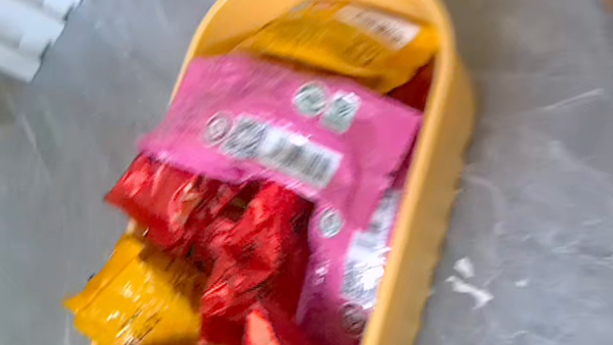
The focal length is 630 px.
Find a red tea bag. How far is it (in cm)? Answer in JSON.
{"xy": [259, 254], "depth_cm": 29.9}
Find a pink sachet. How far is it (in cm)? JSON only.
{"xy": [272, 122], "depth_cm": 28.2}
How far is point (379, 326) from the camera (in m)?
0.260
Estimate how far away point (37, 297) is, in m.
0.462
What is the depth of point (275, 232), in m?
0.303
